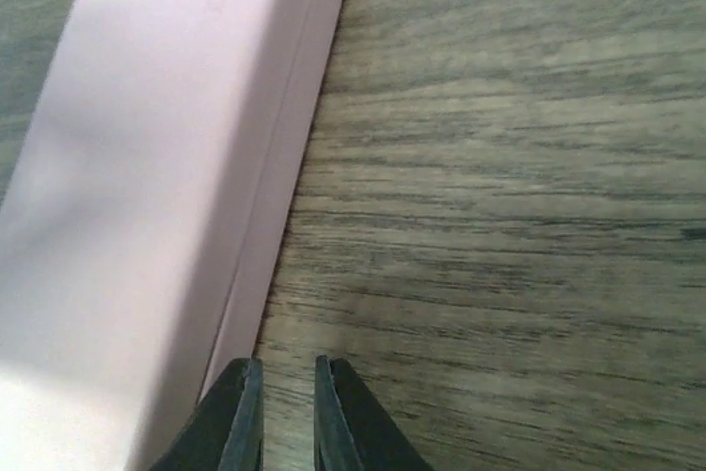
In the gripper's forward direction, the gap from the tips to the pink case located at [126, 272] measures 0.7 inches.
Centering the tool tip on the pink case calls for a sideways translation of 1.3 inches to the left.
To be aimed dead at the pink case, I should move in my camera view up.
